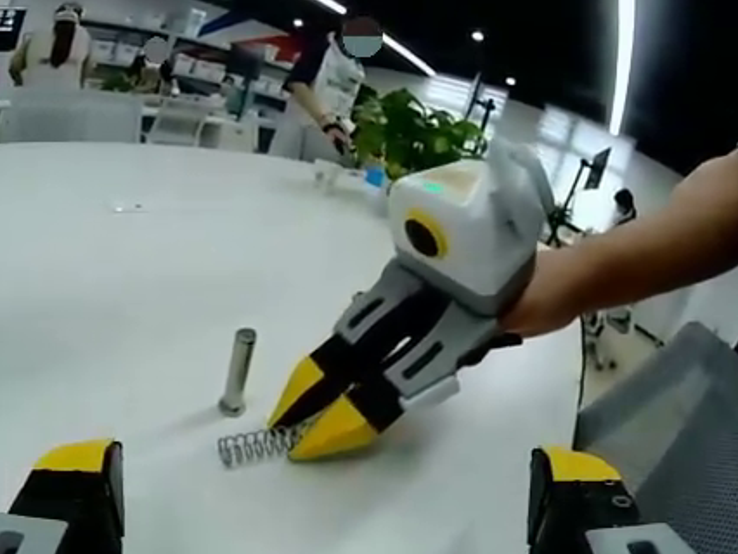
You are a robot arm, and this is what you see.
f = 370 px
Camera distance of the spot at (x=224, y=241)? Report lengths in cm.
Looks like 43.4cm.
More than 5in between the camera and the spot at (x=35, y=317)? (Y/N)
Y
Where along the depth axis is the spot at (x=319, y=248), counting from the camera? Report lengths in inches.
Maybe 20.8in.
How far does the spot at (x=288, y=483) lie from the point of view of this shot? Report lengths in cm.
Roughly 16.8cm.
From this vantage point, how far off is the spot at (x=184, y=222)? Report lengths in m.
I'd say 0.448m.
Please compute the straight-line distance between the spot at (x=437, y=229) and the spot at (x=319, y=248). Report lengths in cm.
37.6cm or so.
